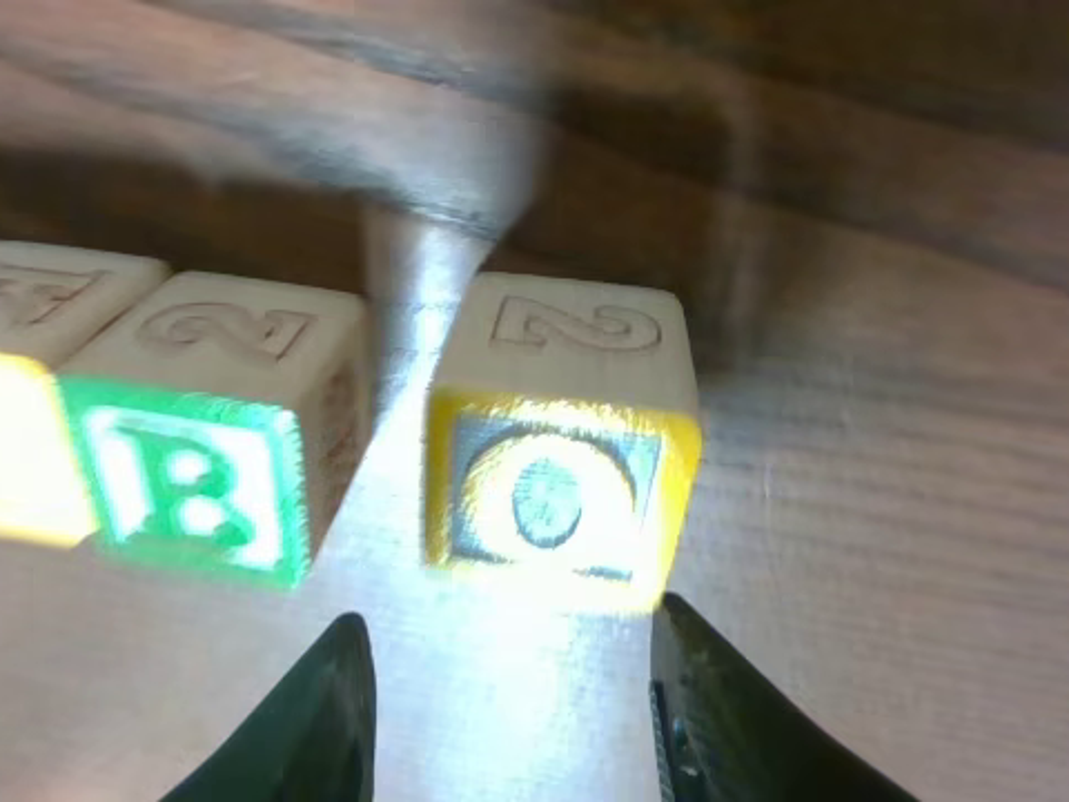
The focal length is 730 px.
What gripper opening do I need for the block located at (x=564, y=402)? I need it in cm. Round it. approximately 3 cm
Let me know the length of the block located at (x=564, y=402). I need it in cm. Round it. approximately 4 cm
